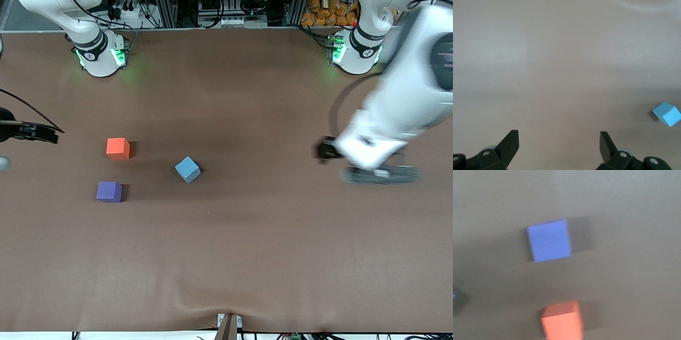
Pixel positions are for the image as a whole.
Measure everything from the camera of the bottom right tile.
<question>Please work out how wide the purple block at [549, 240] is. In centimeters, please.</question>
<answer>6.7 centimeters</answer>
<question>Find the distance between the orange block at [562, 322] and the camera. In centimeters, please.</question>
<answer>48.8 centimeters</answer>
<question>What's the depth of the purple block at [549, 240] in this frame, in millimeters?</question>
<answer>427 millimeters</answer>
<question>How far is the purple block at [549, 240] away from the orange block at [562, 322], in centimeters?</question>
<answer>15.6 centimeters</answer>
